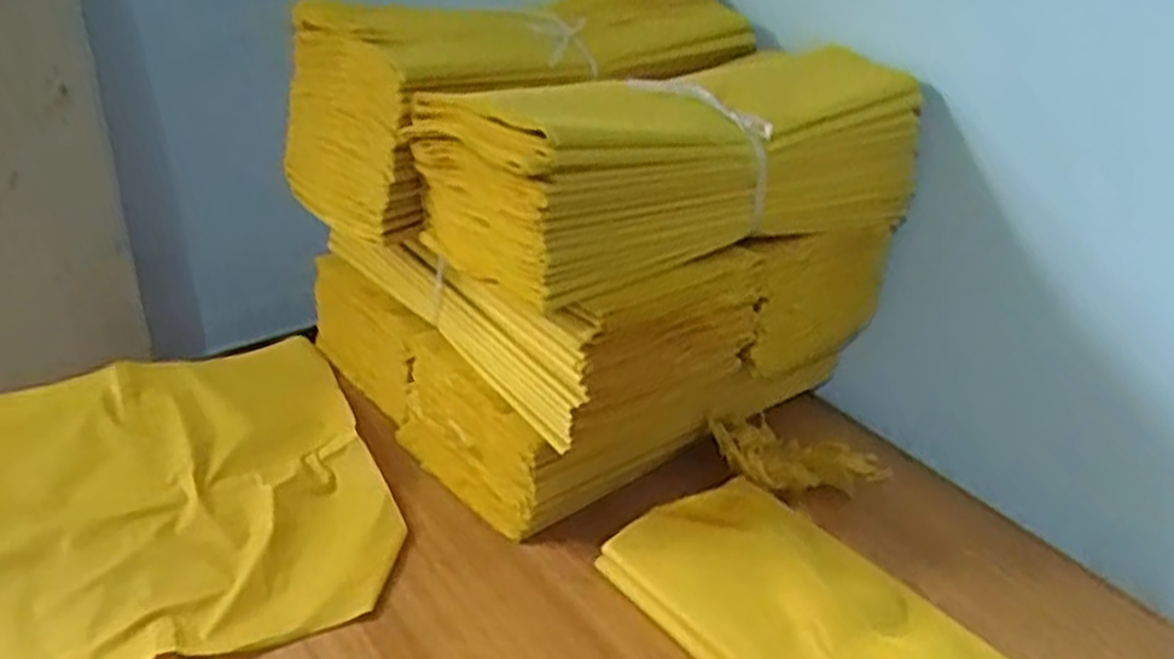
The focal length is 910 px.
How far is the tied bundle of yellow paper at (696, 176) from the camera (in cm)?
59.1
